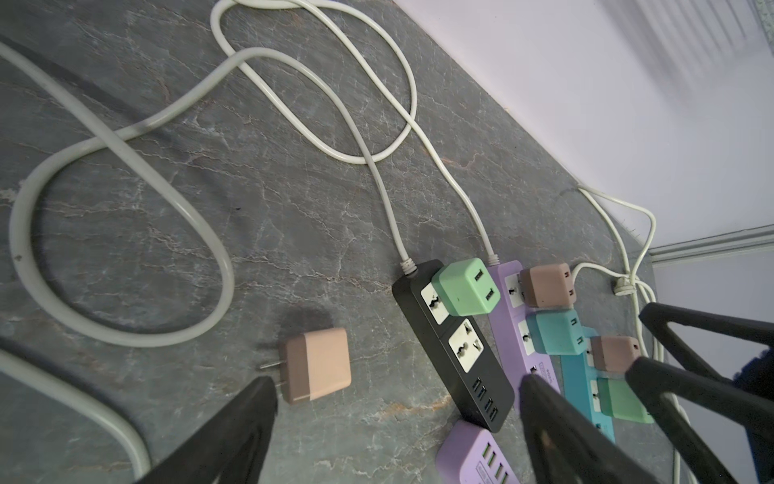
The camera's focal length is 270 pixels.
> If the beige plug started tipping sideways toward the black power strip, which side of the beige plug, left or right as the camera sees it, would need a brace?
Right
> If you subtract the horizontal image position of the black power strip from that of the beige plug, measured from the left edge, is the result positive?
No
